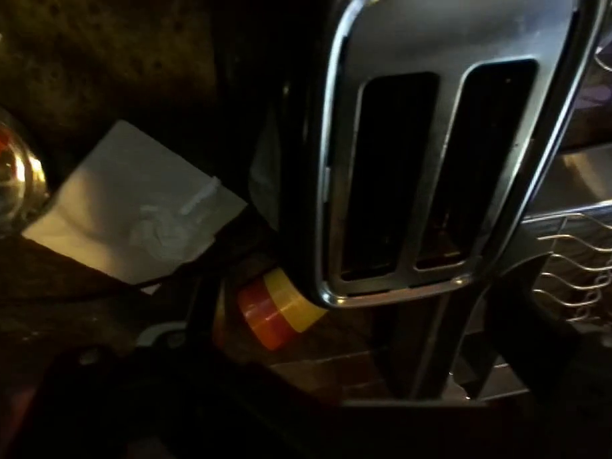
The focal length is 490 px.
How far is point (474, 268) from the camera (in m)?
0.321
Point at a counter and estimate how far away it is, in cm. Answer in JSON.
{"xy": [110, 63], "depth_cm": 36.5}
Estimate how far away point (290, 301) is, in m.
0.524
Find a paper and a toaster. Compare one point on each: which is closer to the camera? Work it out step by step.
Paper: at (117, 201), depth ~ 44.7 cm
Toaster: at (432, 167), depth ~ 26.0 cm
Comparison: 26.0 < 44.7
Closer to the camera: toaster
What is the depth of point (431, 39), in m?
0.209
